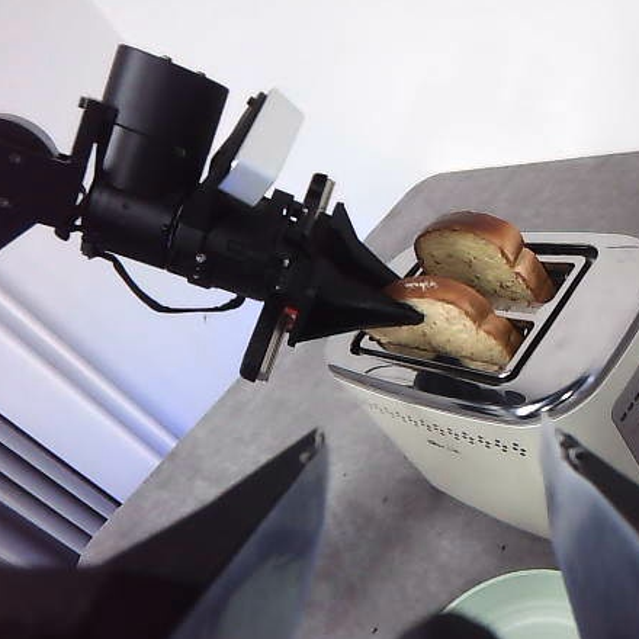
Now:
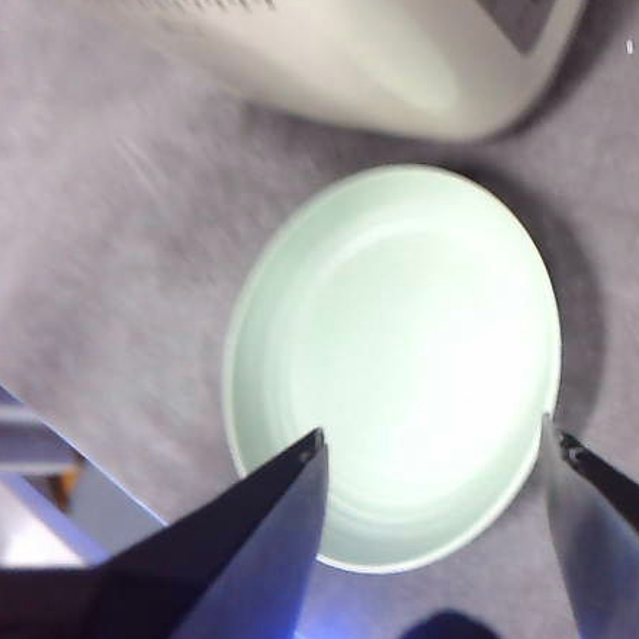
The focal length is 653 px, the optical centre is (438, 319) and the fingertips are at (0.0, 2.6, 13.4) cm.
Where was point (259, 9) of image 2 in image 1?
[512, 454]
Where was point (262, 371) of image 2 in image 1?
out of view
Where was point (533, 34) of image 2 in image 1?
out of view
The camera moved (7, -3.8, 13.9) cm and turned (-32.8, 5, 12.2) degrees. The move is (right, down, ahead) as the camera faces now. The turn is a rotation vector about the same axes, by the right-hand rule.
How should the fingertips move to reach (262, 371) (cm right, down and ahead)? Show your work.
In image 1: out of view, so can't triangulate
Depth: about 37.8 cm
Right of the camera = (x - centre x) * depth / focal length = (262 - 438) * 37.8 / 653 = -10.2 cm
Down from the camera = (y - centre y) * depth / focal length = (371 - 319) * 37.8 / 653 = 3.0 cm
Offset = (right, down, depth) - fingertips = (-10.2, 3.0, 37.8) - (0.0, 2.6, 13.4) = (-10.2, 0.4, 24.4) cm
Between the fingers? no
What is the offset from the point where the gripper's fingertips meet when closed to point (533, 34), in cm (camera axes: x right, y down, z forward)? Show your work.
In image 1: out of view, so can't triangulate
Depth: about 30.0 cm
Right of the camera = (x - centre x) * depth / focal length = (533 - 438) * 30.0 / 653 = 4.4 cm
Down from the camera = (y - centre y) * depth / focal length = (34 - 319) * 30.0 / 653 = -13.1 cm
Offset = (right, down, depth) - fingertips = (4.4, -13.1, 30.0) - (0.0, 2.6, 13.4) = (4.4, -15.7, 16.6) cm
Between the fingers? no
